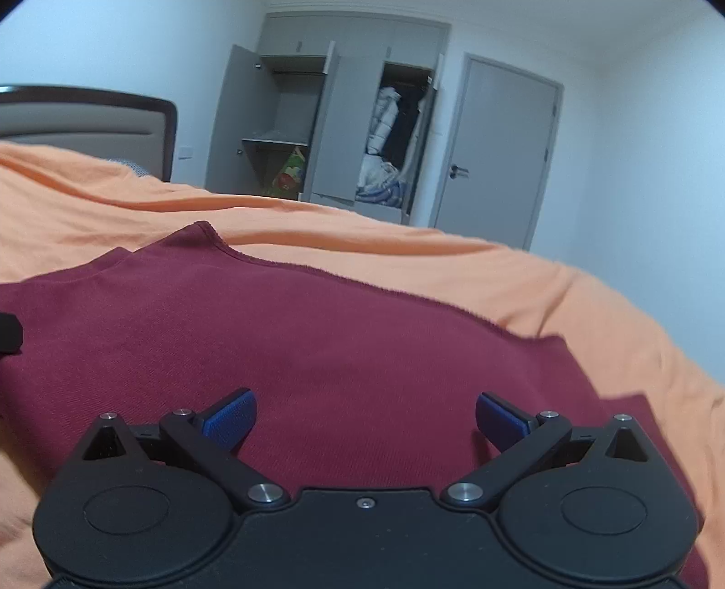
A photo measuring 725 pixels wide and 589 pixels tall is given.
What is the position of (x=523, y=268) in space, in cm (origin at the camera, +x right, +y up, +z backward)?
(32.2, 5.6, -62.9)

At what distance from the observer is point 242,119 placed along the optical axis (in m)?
2.803

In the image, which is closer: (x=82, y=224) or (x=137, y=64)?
(x=82, y=224)

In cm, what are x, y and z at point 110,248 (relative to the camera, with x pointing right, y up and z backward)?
(-30.8, 6.0, -32.8)

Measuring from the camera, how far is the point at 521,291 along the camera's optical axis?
0.475 metres

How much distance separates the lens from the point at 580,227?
2466 millimetres

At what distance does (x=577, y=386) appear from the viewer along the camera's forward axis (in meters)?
0.207

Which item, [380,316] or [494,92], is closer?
[380,316]

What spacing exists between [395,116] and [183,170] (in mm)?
1865

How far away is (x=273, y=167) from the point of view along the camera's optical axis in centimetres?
349.0

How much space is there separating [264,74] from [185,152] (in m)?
1.298

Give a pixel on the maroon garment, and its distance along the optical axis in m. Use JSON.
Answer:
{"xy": [316, 345], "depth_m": 0.205}

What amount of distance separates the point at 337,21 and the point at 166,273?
3.296 m

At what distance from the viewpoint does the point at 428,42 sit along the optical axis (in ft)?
7.635

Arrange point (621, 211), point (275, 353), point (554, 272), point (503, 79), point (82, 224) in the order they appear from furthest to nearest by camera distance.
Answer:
point (503, 79)
point (621, 211)
point (554, 272)
point (82, 224)
point (275, 353)

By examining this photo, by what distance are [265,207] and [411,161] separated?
2.361 m

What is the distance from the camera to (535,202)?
263.7cm

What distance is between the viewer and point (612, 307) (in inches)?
19.45
